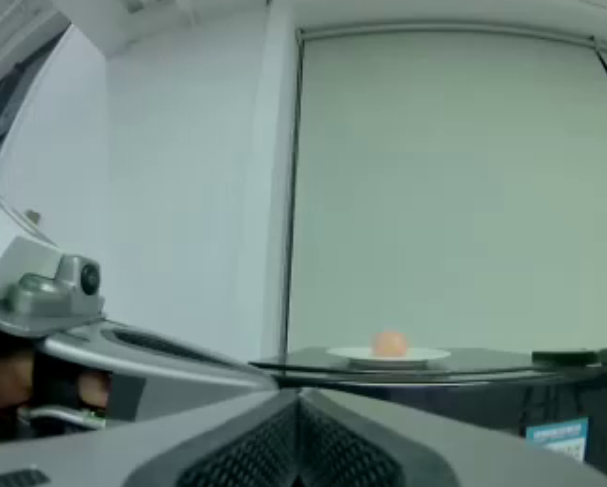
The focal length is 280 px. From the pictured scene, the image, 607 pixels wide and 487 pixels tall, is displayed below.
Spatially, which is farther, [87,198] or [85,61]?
[85,61]

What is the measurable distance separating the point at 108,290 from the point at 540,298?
5.325ft

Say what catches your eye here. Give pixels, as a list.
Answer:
- plate [388,358]

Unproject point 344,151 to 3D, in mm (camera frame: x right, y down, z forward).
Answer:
(166, -369, 1099)

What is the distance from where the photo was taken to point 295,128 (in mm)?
1163

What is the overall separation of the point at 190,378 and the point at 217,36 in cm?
162.4

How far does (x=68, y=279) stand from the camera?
0.125 m

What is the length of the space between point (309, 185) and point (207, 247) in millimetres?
450

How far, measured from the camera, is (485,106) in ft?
3.491

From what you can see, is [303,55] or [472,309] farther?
[303,55]

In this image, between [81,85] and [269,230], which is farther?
[81,85]

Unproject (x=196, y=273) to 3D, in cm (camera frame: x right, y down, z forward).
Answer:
(-34.9, 9.8, 88.5)

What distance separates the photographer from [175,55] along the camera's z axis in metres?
1.250

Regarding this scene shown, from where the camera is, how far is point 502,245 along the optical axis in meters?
0.917

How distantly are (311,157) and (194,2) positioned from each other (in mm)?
1146

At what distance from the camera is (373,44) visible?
1.240 m

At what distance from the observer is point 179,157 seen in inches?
40.95

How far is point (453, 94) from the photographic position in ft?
3.608
